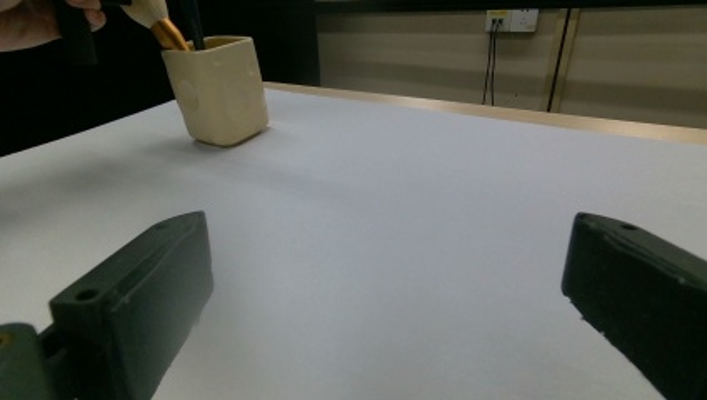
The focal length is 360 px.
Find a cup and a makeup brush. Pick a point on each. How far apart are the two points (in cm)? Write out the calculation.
Cup: at (214, 74), depth ≈ 37.5 cm
Makeup brush: at (157, 20), depth ≈ 37.4 cm
Difference across the image ≈ 8.1 cm
Depth difference = 37.5 - 37.4 = 0.1 cm
Straight-line distance = sqrt(difference across the image^2 + depth difference^2) = sqrt(8.1^2 + 0.1^2) = 8.1 cm
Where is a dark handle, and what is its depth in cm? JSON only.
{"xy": [74, 29], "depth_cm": 33.1}
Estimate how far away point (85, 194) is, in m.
0.356
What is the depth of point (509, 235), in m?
0.248
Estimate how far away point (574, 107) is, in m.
1.325
